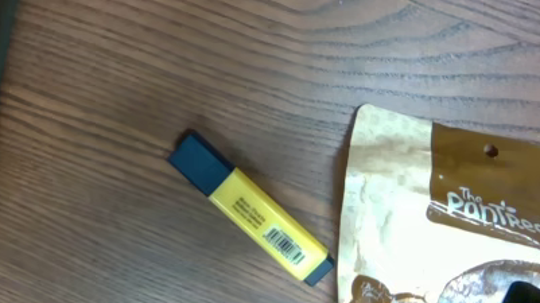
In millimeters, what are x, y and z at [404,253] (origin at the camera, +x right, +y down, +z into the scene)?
(72, 56, 245)

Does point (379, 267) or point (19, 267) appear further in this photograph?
point (19, 267)

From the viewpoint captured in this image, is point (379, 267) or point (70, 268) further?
point (70, 268)

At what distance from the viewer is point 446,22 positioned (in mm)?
257

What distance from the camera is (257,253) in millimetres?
273

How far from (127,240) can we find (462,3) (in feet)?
0.797

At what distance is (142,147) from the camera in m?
0.264

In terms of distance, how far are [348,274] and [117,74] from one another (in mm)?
181

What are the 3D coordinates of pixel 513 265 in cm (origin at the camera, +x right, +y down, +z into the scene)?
(12.6, 5.9, 23.8)

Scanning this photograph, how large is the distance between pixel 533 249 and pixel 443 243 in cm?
4.2

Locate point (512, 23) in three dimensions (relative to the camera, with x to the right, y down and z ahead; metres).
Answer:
(0.135, -0.072, 0.258)

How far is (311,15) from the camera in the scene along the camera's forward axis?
0.256m

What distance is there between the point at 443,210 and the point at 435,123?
0.056 m

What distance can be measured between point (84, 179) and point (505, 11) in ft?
0.873

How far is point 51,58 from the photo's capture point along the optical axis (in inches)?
10.08

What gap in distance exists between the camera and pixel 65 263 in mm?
272

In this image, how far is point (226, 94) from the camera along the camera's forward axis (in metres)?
0.261

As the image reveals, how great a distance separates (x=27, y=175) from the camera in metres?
0.265

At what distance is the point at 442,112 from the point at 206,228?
0.156 metres

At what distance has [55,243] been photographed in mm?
271
